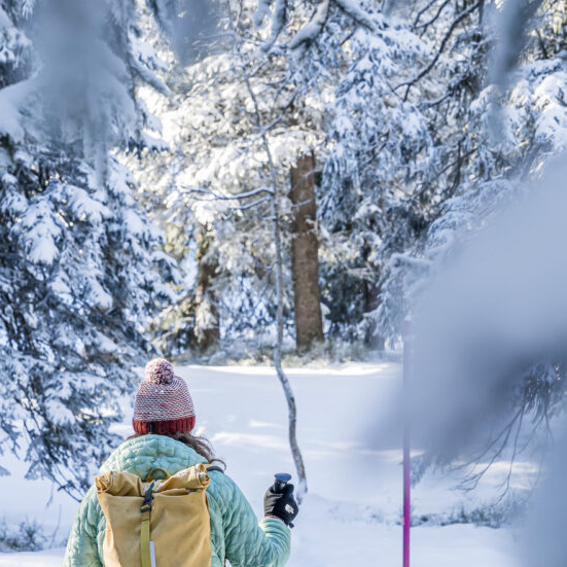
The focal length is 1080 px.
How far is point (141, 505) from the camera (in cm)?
250.2
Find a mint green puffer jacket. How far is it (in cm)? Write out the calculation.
Pixel: (226, 531)
Endpoints: (68, 538), (283, 524)
Size in the image = √((283 - 68)² + (538 - 524)²) = 215 px
True size ≈ 55.6 cm
Distance from the camera = focal length · true size / size in the image = 1080 · 55.6 / 215 = 279.3 cm
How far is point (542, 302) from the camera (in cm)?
114.3
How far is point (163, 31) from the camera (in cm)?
125.0
